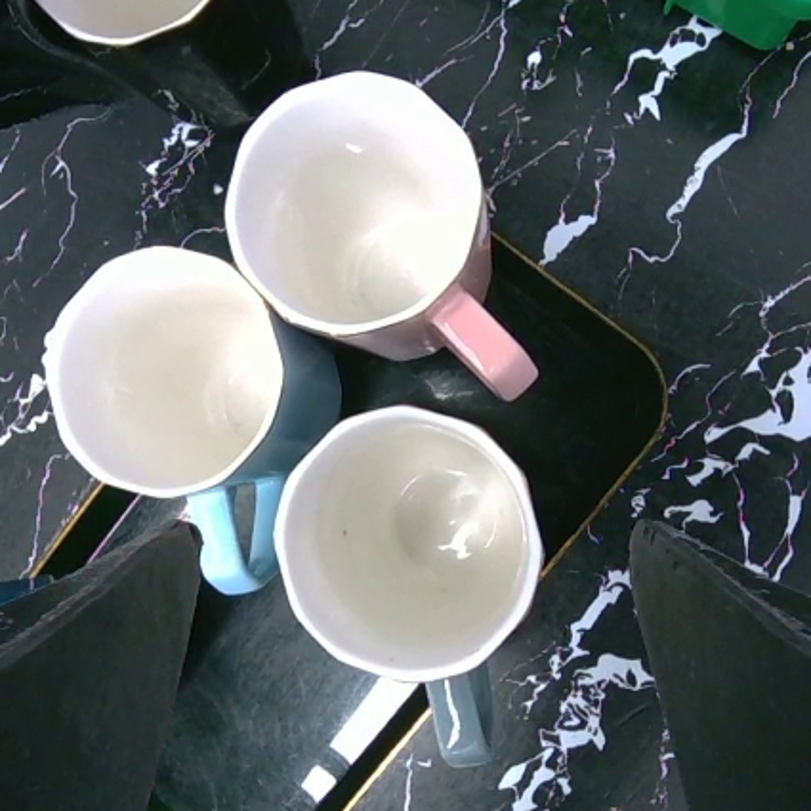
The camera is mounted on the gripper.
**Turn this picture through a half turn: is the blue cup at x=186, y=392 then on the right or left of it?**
right

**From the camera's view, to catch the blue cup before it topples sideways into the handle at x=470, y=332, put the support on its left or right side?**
right

